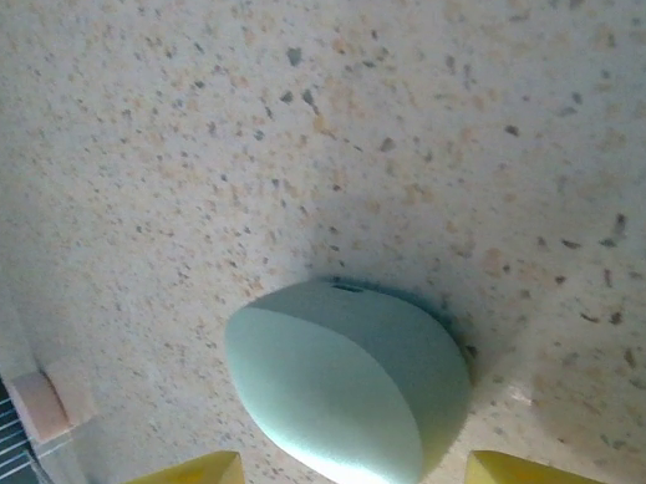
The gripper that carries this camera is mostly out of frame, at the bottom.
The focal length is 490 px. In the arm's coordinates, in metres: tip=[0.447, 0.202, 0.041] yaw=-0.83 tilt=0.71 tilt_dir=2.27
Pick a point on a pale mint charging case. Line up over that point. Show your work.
Pale mint charging case: pixel (345, 403)
Spot straight below the gripper: (365, 465)
Gap right in the picture ≈ -0.004 m
Gap up in the picture ≈ 0.013 m
Picture right, in the arm's axes = (cos(yaw), sin(yaw)) = (cos(-0.83), sin(-0.83)) = (0.675, -0.738)
Picture up, in the arm's axes = (-sin(yaw), cos(yaw)) = (0.738, 0.675)
Move = gap right * picture right + gap up * picture up = -0.004 * (0.675, -0.738) + 0.013 * (0.738, 0.675) = (0.007, 0.012) m
Goal = tip + move = (0.447, 0.202) + (0.007, 0.012) = (0.454, 0.214) m
Length of the move = sqrt(0.007^2 + 0.012^2) = 0.014 m
Lined up before the move (within 0.02 m)? 0.014 < 0.02, so yes
